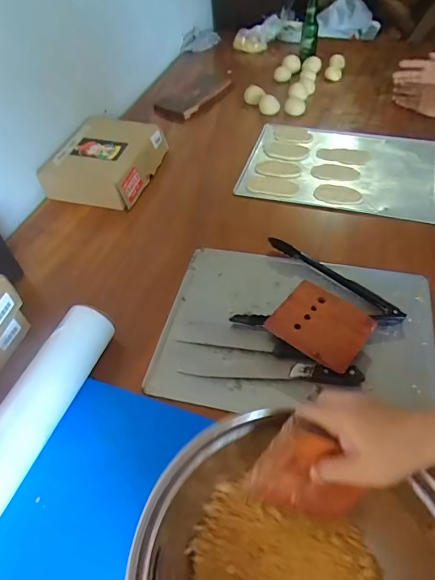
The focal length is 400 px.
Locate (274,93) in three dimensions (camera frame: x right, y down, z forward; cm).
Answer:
(17.6, -60.1, 122.7)

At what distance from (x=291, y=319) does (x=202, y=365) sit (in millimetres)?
166

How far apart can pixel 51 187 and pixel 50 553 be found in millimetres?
754

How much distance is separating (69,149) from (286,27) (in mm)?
1069

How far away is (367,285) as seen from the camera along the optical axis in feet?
2.412

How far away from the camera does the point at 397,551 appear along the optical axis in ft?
1.594

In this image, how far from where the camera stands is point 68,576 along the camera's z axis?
500 millimetres

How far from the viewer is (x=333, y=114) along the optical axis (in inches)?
46.58

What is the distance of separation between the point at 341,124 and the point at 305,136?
18.4cm

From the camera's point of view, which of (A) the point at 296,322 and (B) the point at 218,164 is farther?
(B) the point at 218,164

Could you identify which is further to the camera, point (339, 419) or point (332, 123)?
point (332, 123)

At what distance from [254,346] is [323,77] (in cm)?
110.2

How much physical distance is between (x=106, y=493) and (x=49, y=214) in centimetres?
65.1

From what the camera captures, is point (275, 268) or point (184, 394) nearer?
point (184, 394)

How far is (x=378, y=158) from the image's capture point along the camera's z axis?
1022 millimetres

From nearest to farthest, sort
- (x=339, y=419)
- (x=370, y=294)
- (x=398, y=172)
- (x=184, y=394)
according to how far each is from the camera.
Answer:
(x=339, y=419) → (x=184, y=394) → (x=370, y=294) → (x=398, y=172)

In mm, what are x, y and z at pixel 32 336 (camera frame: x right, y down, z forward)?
(-349, 88, 756)

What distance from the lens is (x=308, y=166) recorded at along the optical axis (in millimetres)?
1027

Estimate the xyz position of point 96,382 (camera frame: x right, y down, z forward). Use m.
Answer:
(-0.192, 0.148, 0.638)

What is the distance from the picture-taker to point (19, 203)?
221.1cm

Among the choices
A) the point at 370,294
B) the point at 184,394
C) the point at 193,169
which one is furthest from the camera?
the point at 193,169

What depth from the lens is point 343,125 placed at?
1222 millimetres

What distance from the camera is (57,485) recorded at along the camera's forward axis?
1.857 ft
